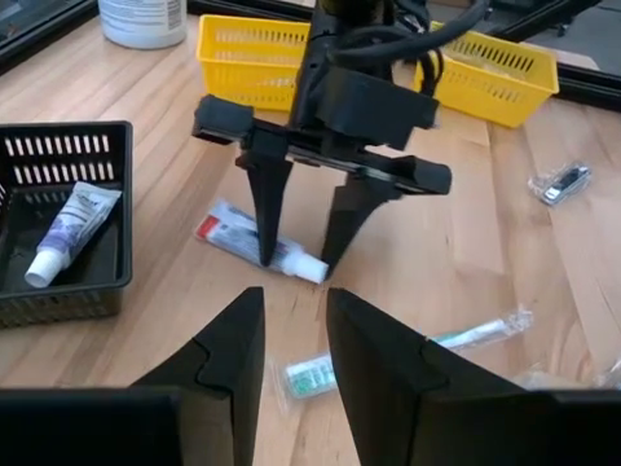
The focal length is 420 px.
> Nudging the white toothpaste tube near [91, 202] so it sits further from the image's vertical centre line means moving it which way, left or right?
Left.
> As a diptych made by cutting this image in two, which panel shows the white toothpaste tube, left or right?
Left.
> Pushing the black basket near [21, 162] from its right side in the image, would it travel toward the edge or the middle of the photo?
The edge.
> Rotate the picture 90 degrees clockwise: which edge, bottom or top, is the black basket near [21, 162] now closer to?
Top.
